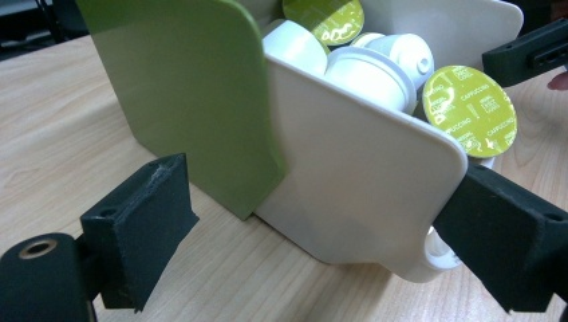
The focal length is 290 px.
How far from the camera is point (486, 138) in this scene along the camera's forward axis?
138 mm

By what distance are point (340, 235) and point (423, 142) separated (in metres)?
0.066

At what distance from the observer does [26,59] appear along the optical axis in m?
0.318

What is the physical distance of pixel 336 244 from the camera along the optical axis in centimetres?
14.3

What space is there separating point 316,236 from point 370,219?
0.055m

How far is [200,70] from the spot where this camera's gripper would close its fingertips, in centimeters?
6.4

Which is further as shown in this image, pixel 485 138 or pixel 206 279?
pixel 206 279

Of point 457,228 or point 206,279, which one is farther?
point 206,279

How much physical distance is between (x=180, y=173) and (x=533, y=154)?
28.3 centimetres

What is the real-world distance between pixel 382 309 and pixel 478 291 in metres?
0.057

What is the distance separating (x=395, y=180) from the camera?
0.084 metres

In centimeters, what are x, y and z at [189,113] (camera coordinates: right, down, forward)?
(-4.8, -2.4, 14.7)

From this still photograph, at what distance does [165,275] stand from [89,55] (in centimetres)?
29.5

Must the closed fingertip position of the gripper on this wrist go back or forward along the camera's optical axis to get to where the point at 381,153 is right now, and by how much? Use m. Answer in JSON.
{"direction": "back", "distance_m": 0.032}

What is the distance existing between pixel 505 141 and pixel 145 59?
0.180 m

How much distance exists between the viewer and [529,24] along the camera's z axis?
0.661ft

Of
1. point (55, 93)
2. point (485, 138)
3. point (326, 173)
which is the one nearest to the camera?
point (326, 173)

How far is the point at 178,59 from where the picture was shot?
12.7 cm

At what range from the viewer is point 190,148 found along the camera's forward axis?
17.0 centimetres

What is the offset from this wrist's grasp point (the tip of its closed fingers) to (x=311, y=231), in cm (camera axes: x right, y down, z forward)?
(0.5, 2.9, 3.8)

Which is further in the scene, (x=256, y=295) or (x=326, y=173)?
(x=256, y=295)

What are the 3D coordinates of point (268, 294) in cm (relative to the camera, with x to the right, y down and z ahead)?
(-0.8, 7.1, 15.5)

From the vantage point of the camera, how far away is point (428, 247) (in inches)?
3.72

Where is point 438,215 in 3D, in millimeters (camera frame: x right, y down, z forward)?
(46, 16, 86)

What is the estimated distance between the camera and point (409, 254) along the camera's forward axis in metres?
0.099

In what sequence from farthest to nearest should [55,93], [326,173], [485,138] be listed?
[55,93] > [485,138] > [326,173]

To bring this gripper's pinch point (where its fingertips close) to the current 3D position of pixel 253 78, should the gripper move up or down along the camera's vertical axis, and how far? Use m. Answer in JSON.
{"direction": "up", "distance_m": 0.036}
